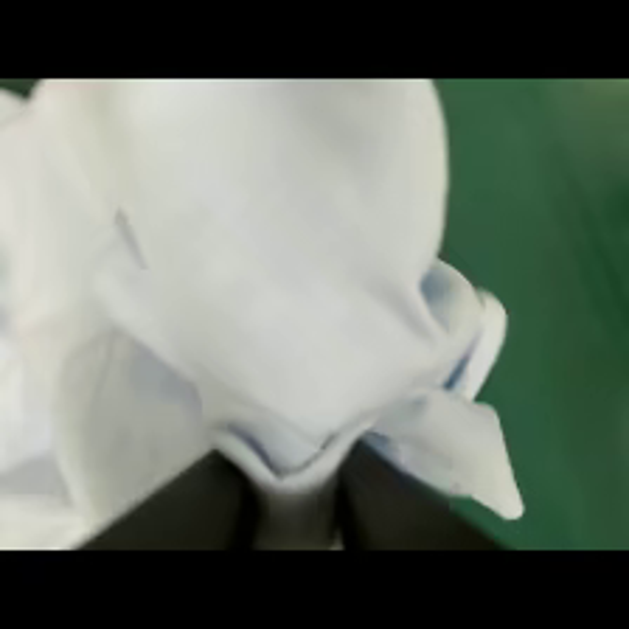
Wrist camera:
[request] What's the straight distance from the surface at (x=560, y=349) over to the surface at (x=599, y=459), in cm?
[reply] 7.6cm
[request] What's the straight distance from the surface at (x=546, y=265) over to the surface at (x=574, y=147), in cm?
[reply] 7.1cm
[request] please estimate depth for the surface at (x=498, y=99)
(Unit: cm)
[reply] 39.1cm
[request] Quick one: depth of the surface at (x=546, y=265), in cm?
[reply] 40.5cm
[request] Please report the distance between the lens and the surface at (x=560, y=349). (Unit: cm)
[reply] 41.1cm
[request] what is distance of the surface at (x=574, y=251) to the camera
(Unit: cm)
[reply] 40.6cm
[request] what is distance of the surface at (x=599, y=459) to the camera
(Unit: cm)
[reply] 42.2cm
